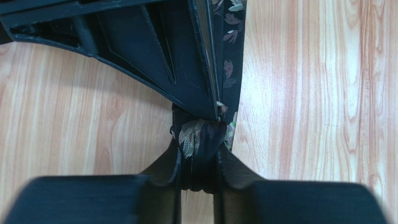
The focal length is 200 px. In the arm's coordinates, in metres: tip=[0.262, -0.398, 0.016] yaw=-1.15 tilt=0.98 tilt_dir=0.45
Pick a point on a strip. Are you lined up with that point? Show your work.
Strip: at (232, 70)
Where the gripper would land if lowered vertically: (200, 139)
Offset right in the image ~ 0.024 m
Offset up in the image ~ 0.053 m
Image right, in the arm's axes = (cos(yaw), sin(yaw)) = (cos(-1.15), sin(-1.15)) = (0.408, -0.913)
Image up, in the arm's axes = (-sin(yaw), cos(yaw)) = (0.913, 0.408)
Move = offset right * image right + offset up * image up = 0.024 * (0.408, -0.913) + 0.053 * (0.913, 0.408) = (0.058, 0.000) m
Goal = tip + move = (0.262, -0.398) + (0.058, 0.000) = (0.320, -0.398) m
Distance to move = sqrt(0.058**2 + 0.000**2) = 0.058 m
Lined up (within 0.02 m)? 0.058 >= 0.02, so no
